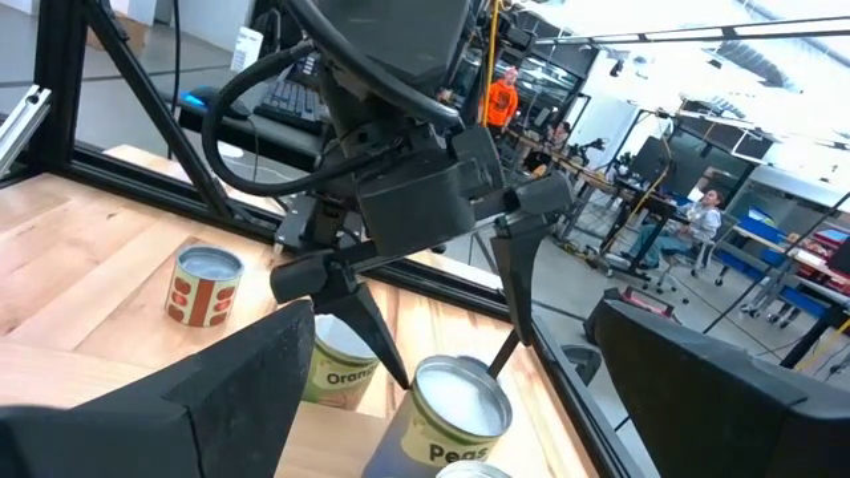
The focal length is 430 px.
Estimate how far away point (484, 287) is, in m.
0.76
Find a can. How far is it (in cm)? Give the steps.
Location: (449, 424)
Edges: (398, 409), (487, 455)
Apparent span = √((487 - 398)² + (455 - 409)²) = 100 px
Physical span ≈ 6.0 cm
Distance from the camera = focal length × physical span / apparent span = 430 × 6.0 / 100 = 25.8 cm
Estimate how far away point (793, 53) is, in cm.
402.6
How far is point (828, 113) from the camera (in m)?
4.10
